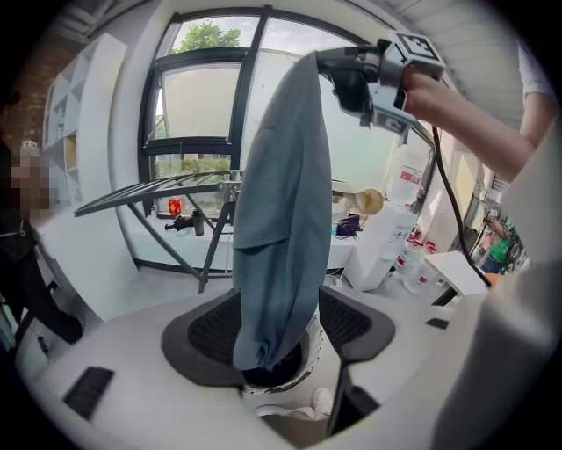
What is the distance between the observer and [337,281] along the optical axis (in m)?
1.186

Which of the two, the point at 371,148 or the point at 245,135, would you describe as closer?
the point at 245,135

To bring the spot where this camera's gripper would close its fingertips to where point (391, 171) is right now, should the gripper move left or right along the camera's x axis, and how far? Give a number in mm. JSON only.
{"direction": "right", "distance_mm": 1271}

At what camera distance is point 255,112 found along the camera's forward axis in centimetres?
86.1

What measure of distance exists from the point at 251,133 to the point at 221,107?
35.6 centimetres

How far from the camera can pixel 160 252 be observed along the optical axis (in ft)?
2.951

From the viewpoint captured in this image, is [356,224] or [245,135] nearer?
[245,135]

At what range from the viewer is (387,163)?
118.7cm

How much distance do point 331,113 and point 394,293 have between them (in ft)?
6.238

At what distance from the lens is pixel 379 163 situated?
1.172 meters

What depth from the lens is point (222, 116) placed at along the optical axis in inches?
33.96

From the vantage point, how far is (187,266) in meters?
0.403

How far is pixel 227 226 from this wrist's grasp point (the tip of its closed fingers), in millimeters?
1140

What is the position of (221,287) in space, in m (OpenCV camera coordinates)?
(-0.486, 0.518, 0.985)

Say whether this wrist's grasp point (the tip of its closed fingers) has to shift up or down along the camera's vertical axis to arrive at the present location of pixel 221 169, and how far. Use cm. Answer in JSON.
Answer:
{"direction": "up", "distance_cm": 54.4}

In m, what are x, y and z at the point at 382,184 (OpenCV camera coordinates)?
(1.191, -0.481, 1.295)

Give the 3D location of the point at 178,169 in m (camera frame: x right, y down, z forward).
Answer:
(-0.940, -0.518, 0.995)

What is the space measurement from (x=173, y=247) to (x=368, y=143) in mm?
2023

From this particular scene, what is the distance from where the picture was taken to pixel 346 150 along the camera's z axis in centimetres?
108.5

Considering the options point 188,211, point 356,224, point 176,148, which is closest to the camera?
point 176,148

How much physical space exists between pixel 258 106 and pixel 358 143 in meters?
0.969

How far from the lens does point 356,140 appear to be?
3.419 ft

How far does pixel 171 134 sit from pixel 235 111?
65.9cm

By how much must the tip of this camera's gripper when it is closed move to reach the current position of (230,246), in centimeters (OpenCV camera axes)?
(-38.5, 10.8, 84.8)

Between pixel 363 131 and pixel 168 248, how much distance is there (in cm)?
165.9

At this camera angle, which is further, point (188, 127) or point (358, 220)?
point (358, 220)

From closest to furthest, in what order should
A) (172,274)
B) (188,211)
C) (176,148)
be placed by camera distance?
(176,148)
(172,274)
(188,211)
